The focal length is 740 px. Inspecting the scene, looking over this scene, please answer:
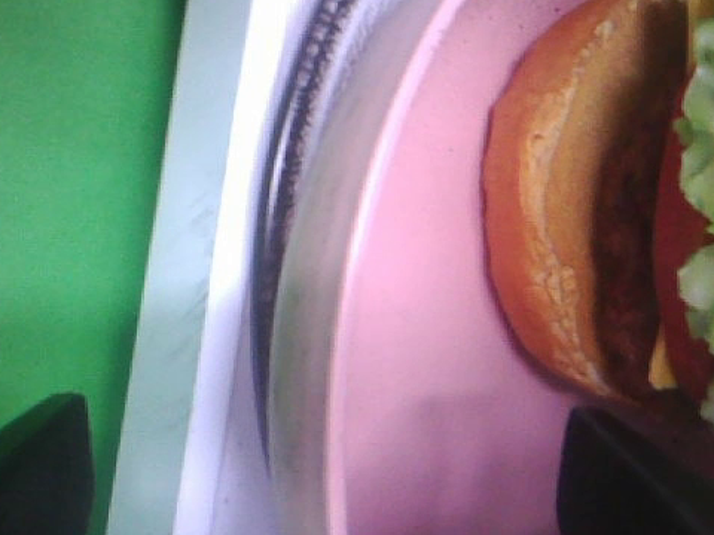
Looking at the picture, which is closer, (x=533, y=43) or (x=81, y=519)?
(x=81, y=519)

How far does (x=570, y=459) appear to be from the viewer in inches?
4.74

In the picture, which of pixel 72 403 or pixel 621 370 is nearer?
pixel 72 403

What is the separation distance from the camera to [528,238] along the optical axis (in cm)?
16.6

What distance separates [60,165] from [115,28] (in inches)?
1.31

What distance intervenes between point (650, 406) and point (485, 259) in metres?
0.051

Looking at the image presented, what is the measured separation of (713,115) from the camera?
0.137 m

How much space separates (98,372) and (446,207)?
0.087m

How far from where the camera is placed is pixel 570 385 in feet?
0.696

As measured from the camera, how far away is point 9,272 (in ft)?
0.488

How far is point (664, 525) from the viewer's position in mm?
94

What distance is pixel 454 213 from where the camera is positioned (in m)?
0.177

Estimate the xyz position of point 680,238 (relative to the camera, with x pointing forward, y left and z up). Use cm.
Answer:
(14.6, -6.2, 0.6)

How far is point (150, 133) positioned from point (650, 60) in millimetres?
115

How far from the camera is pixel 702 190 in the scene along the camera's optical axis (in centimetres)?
13.7

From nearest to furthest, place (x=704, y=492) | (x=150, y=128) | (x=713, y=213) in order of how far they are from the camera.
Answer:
(x=704, y=492) → (x=713, y=213) → (x=150, y=128)

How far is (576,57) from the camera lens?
0.547ft

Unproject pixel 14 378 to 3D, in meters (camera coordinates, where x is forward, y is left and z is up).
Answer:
(0.151, 0.070, -0.023)

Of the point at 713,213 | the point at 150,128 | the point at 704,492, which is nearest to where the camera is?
the point at 704,492

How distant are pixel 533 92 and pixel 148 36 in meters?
0.088

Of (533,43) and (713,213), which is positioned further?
(533,43)

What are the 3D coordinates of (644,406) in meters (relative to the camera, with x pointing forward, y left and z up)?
(0.179, -0.068, -0.033)

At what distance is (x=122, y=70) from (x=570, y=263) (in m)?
0.107
